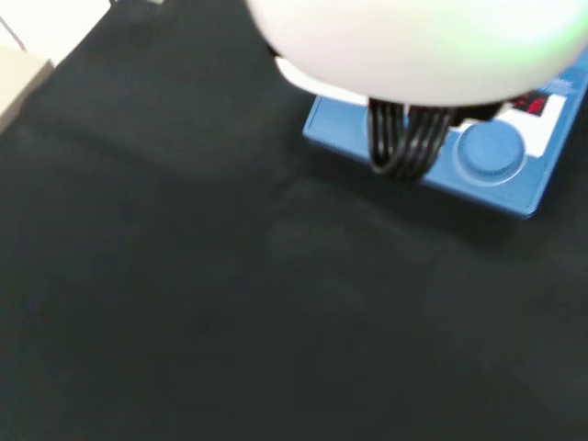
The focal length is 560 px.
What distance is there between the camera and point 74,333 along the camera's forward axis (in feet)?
1.204

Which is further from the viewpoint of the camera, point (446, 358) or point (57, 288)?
point (57, 288)

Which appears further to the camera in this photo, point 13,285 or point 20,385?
point 13,285

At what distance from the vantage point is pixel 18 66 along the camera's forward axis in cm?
48.5

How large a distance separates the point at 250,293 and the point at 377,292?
0.268ft

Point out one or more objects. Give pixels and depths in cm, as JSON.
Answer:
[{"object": "knob", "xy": [490, 152], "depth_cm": 34.1}]

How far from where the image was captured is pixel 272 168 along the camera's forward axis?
0.408 meters

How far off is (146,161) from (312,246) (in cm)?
14.8

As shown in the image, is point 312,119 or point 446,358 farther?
point 312,119

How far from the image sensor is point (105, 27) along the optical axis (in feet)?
1.637

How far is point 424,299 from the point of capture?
34.9 centimetres

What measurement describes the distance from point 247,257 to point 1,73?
287mm

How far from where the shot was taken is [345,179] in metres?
0.396

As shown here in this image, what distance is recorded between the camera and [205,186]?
40.8 centimetres

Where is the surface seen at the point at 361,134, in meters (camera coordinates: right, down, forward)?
(0.044, -0.058, 0.375)

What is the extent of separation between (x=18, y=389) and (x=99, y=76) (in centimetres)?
25.5

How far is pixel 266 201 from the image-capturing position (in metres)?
0.396

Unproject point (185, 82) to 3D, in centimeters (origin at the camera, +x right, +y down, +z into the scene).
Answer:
(-9.0, -11.3, 45.7)
